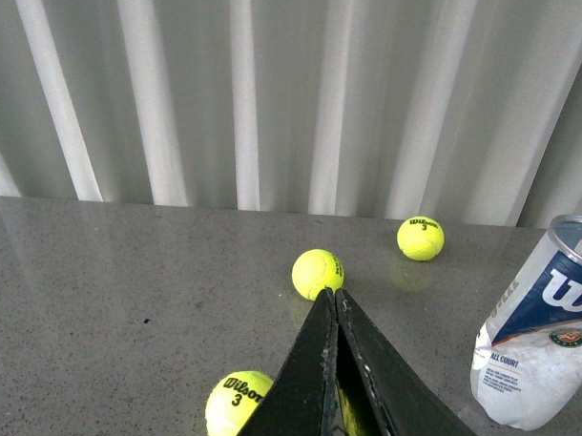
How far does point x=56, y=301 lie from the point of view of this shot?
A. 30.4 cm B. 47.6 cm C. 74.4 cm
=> B.
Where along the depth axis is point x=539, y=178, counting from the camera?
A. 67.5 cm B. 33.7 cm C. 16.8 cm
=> A.
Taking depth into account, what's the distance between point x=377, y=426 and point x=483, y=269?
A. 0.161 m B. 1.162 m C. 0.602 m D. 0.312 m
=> C.
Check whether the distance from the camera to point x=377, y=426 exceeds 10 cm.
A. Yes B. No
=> B.
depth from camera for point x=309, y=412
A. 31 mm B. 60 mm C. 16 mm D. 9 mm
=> B.
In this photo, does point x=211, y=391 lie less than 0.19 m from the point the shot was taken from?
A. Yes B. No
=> B.
